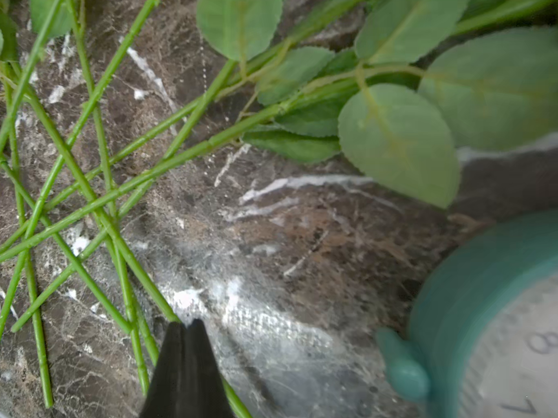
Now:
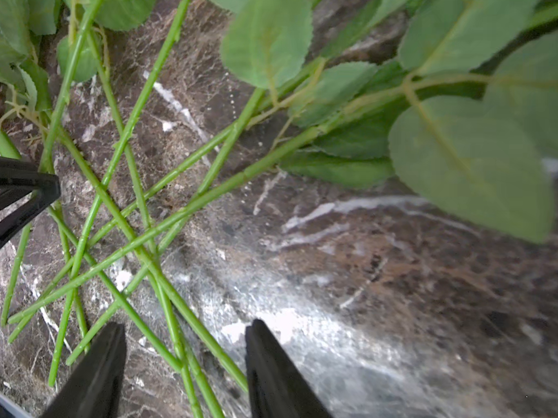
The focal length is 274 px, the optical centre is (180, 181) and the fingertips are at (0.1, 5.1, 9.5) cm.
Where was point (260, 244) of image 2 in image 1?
[218, 215]
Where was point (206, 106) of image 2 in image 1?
[178, 78]
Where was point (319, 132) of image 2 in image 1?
[280, 109]
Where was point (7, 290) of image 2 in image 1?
out of view
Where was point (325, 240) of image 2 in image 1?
[276, 212]
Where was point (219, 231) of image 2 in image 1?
[180, 200]
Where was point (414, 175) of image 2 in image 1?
[356, 152]
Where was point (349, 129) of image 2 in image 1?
[307, 110]
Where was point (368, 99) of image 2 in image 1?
[325, 80]
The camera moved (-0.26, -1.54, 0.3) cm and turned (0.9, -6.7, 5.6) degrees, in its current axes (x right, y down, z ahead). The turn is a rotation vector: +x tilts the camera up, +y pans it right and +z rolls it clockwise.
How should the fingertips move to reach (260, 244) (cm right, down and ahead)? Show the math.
Match in image 1: (218, 215)
Lens distortion: small
With the camera's turn undone = (218, 215) rotated by (-0.9, 6.7, -5.6) degrees = (255, 215)
Shift in y = 215 - 244 = -29 px
Pixels from centre = 215 - 181 = 34 px
Depth = (focal length * move down - pixels from centre * move ahead) / shift = (274 * (-1.54) - 34 * 0.3) / (-29) = (-421.96 - 10.2) / (-29) = -432.16 / (-29) = 14.9 cm
Right of the camera: about 4.4 cm
Down from the camera: about 3.2 cm
From the fingertips = (right, down, depth) - fingertips = (4.4, 3.2, 14.9) - (0.1, 5.1, 9.5) = (4.3, -1.9, 5.4) cm
Between the fingers? no
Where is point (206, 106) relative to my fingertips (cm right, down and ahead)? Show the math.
Match in image 1: (178, 78)
Lens distortion: small
With the camera's turn undone = (178, 78) rotated by (-0.9, 6.7, -5.6) degrees = (200, 82)
Shift in y = 82 - 106 = -24 px
Pixels from centre = 82 - 181 = -99 px
Depth = (focal length * move down - pixels from centre * move ahead) / shift = (274 * (-1.54) - (-99) * 0.3) / (-24) = (-421.96 - (-29.7)) / (-24) = -392.26 / (-24) = 16.3 cm
Right of the camera: about 1.5 cm
Down from the camera: about -4.1 cm
From the fingertips = (right, down, depth) - fingertips = (1.5, -4.1, 16.3) - (0.1, 5.1, 9.5) = (1.4, -9.2, 6.8) cm
Between the fingers? no
